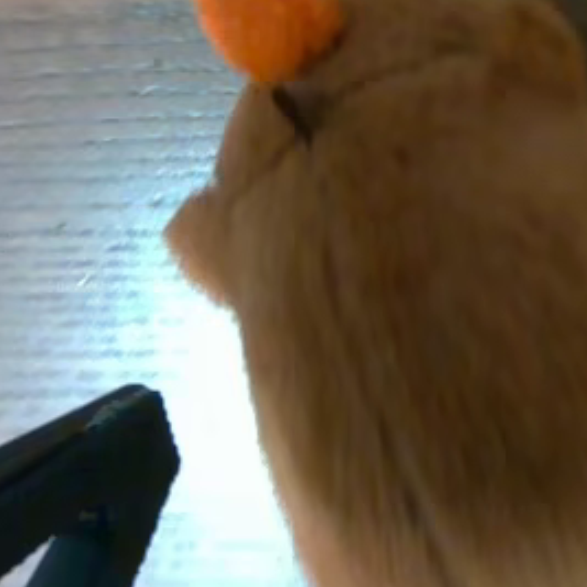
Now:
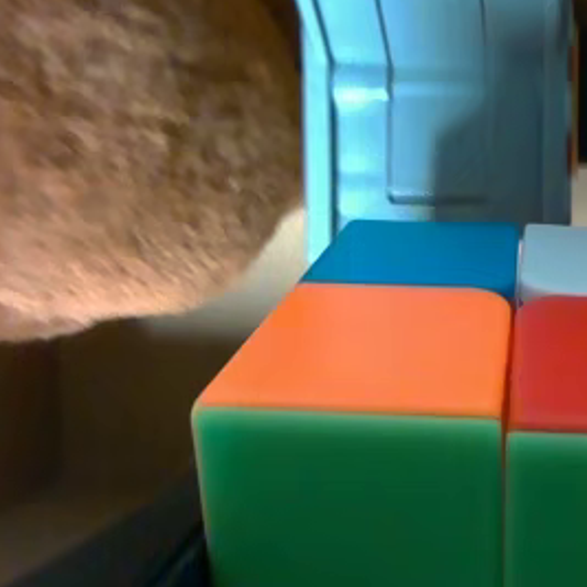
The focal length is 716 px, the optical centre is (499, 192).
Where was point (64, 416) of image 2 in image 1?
out of view
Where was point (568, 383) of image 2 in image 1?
moved
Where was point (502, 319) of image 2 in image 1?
out of view
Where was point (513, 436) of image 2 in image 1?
moved
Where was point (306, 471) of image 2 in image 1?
moved
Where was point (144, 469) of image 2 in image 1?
out of view
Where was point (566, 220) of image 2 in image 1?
out of view
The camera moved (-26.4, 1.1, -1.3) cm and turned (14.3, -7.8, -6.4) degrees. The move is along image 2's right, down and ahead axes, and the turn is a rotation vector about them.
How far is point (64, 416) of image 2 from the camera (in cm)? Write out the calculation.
Match in image 1: out of view, so can't triangulate
Depth by eye ≈ 20.1 cm
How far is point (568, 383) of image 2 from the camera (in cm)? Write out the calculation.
Match in image 1: it moved, so can't triangulate
Depth by eye ≈ 6.0 cm
